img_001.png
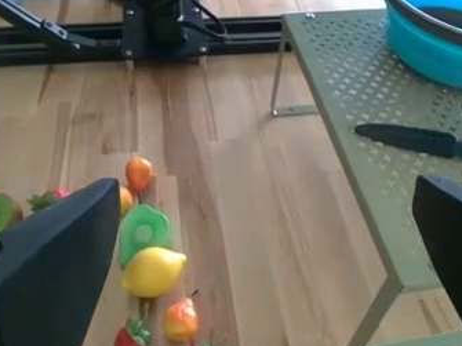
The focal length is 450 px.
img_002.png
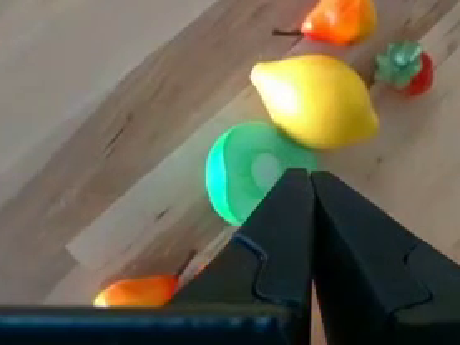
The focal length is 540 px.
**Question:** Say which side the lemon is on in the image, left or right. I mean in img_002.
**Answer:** Right.

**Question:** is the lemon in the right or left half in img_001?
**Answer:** Left.

